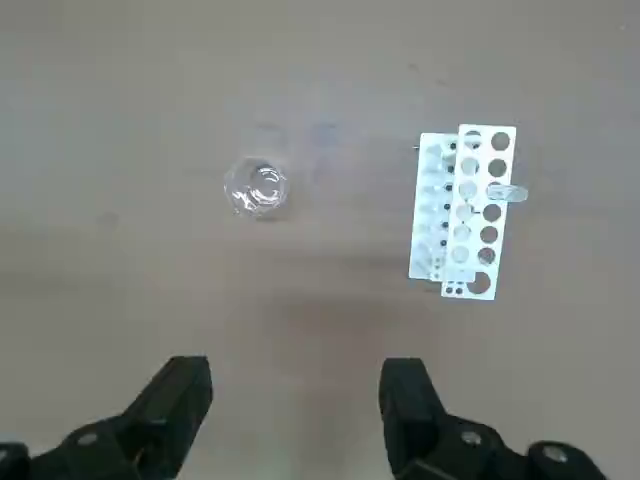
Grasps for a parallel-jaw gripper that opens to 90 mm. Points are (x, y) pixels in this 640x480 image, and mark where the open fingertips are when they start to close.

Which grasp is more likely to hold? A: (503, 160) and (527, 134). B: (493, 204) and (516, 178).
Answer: B

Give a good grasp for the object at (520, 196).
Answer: [[491, 184], [524, 202]]

